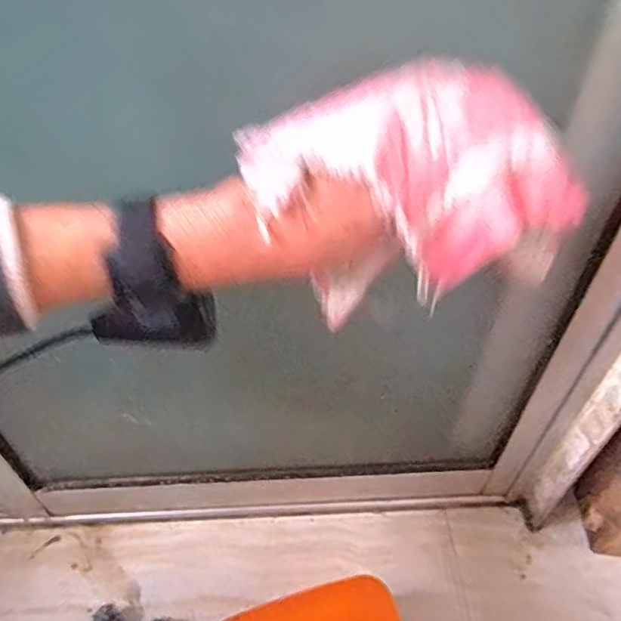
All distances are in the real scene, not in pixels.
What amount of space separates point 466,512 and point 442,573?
83mm

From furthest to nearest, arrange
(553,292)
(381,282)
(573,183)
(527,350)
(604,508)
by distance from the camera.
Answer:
(604,508)
(527,350)
(553,292)
(381,282)
(573,183)

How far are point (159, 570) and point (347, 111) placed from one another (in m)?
0.601

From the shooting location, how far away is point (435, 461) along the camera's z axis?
0.681 meters

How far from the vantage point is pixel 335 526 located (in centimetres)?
72.0

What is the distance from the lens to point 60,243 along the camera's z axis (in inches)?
11.54

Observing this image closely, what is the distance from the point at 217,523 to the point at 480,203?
549 millimetres

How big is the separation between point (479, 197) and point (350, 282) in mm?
106

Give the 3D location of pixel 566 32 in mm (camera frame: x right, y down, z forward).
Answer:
(147, -160, 328)

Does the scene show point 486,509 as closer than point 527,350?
No

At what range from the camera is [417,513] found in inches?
28.89

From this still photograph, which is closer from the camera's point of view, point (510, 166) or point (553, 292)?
point (510, 166)

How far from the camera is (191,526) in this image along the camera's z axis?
0.720 meters

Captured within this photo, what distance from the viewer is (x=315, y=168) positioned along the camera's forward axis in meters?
0.312

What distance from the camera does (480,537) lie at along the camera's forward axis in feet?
2.350

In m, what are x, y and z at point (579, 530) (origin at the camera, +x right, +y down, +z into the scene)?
(0.338, 0.277, 0.719)

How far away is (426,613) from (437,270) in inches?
18.70

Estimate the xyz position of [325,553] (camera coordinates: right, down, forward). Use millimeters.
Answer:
(19, 294, 691)

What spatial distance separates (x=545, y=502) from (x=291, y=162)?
1.828 ft

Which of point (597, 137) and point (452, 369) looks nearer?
point (597, 137)

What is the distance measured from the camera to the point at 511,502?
0.742 m

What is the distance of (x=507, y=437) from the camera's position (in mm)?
635

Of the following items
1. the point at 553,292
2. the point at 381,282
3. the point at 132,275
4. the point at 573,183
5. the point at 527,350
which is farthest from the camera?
the point at 527,350
